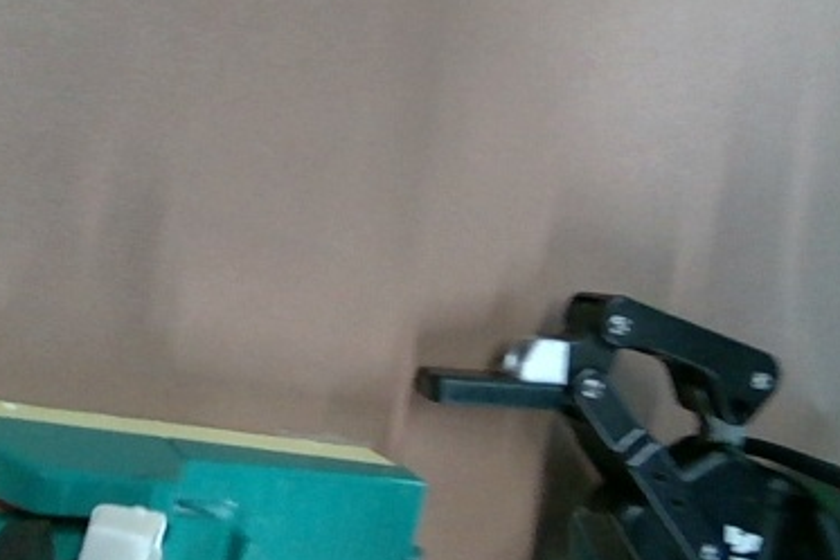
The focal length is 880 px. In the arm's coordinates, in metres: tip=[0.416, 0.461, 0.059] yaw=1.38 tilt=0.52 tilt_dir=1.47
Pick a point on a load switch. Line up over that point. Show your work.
Load switch: pixel (233, 549)
Where the gripper would land: (255, 481)
Error right in the picture ≈ -0.006 m
Error up in the picture ≈ -0.013 m
Picture right, in the arm's axes = (cos(yaw), sin(yaw)) = (cos(1.38), sin(1.38)) = (0.190, 0.982)
Picture up, in the arm's axes = (-sin(yaw), cos(yaw)) = (-0.982, 0.190)
Move = error right · picture right + error up · picture up = -0.006 · (0.190, 0.982) + (-0.013) · (-0.982, 0.190) = (0.012, -0.008) m
Target = tip + move = (0.416, 0.461) + (0.012, -0.008) = (0.428, 0.453) m
Distance to move = √(0.012² + (-0.008)²) = 0.014 m
Lined up already (within 0.02 m)? 0.014 < 0.02, so yes
